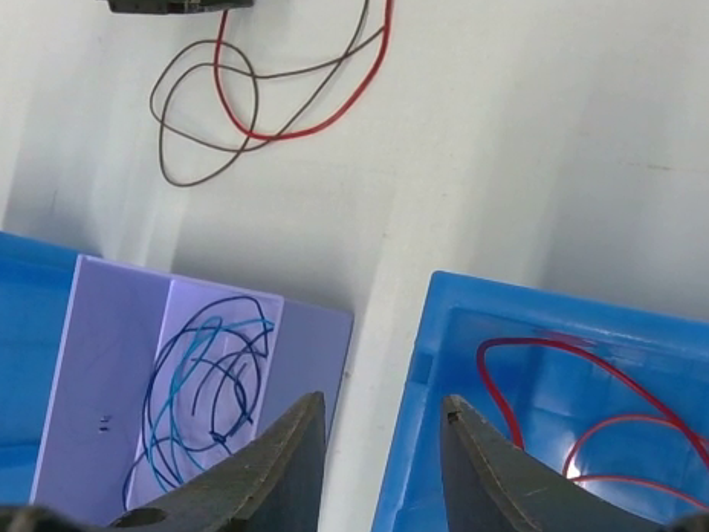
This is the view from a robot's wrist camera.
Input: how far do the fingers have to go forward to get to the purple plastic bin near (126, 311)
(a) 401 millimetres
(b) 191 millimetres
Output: b
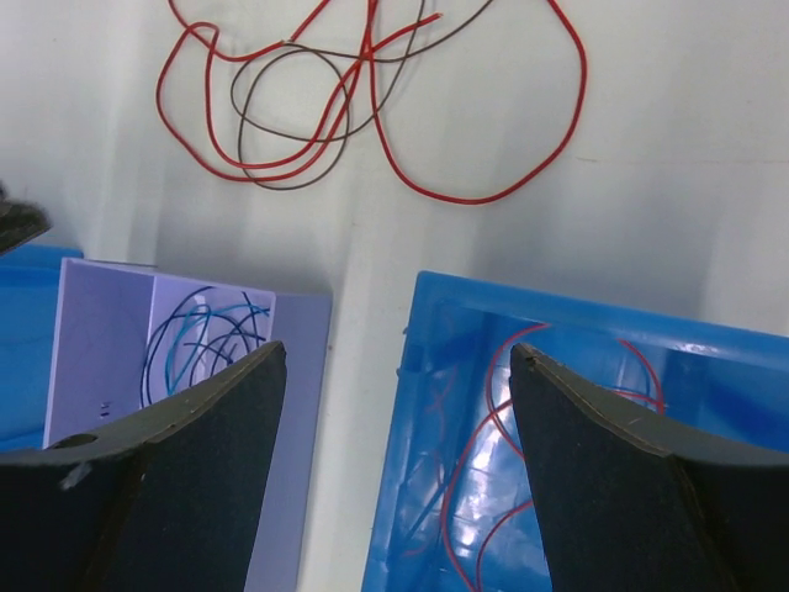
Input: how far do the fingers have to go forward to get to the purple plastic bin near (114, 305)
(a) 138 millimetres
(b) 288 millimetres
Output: a
